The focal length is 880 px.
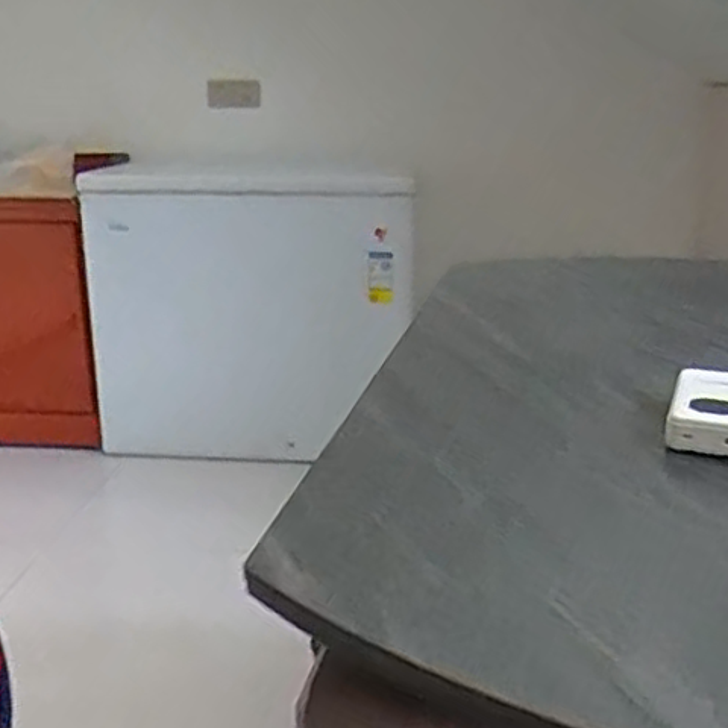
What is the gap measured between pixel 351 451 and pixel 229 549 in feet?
4.71

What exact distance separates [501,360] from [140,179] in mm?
2084

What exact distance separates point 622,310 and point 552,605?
672mm

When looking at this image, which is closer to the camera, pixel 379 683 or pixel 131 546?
pixel 379 683

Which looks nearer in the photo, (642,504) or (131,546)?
(642,504)

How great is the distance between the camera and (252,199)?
8.217 ft

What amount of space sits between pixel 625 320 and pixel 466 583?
61.9 centimetres

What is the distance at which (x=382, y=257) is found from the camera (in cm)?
233.3

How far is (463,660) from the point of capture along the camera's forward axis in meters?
0.45

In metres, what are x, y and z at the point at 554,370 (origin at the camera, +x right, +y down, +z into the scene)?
(0.198, 0.007, 0.909)

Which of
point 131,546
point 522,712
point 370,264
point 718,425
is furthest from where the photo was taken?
point 370,264

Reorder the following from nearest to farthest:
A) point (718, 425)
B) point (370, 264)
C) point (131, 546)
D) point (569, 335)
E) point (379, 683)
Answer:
point (379, 683)
point (718, 425)
point (569, 335)
point (131, 546)
point (370, 264)

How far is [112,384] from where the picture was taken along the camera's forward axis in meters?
2.47

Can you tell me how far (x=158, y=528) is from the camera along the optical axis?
6.852ft

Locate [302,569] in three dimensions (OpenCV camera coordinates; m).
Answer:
(-0.037, 0.124, 0.533)

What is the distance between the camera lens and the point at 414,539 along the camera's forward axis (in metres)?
0.57

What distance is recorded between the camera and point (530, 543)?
549 millimetres

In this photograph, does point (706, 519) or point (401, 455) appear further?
point (401, 455)

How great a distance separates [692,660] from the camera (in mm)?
443

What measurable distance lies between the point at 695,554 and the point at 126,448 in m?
2.06

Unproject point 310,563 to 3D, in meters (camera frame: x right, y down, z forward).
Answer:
(-0.033, 0.123, 0.543)

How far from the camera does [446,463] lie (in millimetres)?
678

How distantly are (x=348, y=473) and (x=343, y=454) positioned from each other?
2.2cm
